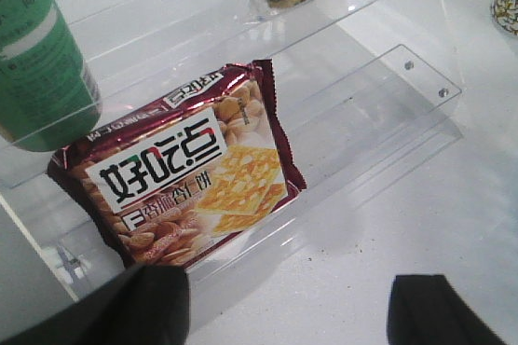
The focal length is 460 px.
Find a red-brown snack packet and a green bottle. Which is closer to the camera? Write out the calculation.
Red-brown snack packet: at (174, 178), depth ≈ 28.3 cm
Green bottle: at (46, 83), depth ≈ 24.9 cm
Comparison: 24.9 < 28.3
Answer: green bottle
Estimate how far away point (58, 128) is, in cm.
26.7
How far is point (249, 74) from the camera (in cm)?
28.7
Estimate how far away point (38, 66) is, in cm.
24.0
